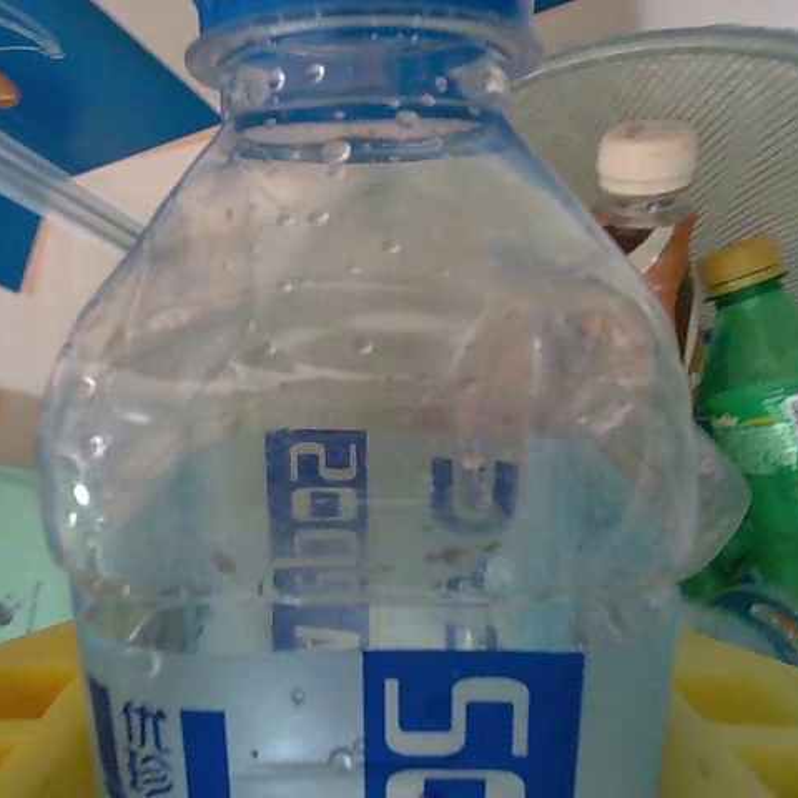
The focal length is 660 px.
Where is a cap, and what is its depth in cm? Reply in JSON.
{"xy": [647, 157], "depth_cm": 22.3}
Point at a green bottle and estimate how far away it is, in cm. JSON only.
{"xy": [788, 403], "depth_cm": 25.0}
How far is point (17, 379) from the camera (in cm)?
72.5
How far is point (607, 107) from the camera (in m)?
0.237
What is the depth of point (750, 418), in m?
0.259
